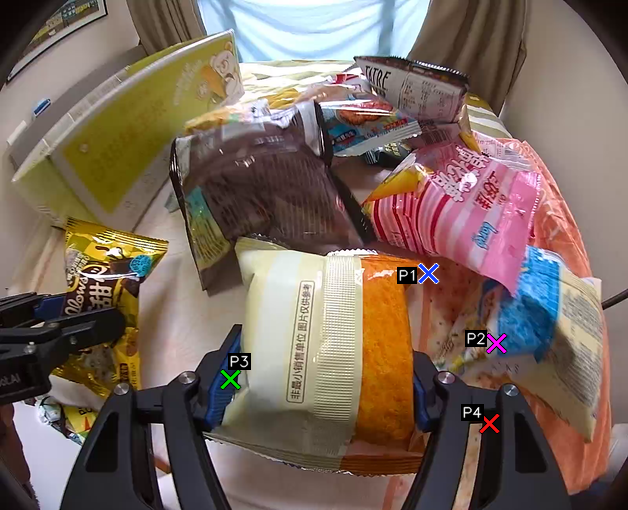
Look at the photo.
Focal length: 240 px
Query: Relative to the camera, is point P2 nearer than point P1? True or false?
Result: true
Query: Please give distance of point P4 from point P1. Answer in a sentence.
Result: The estimated distance from point P1 to point P4 is 114 mm.
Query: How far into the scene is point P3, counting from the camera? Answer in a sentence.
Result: From the lens, point P3 is about 81 mm away.
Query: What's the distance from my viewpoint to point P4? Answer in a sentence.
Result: The camera sees point P4 at a depth of 57 mm.
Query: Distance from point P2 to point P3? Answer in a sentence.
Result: Going straight from point P3 to point P2 covers 113 mm.
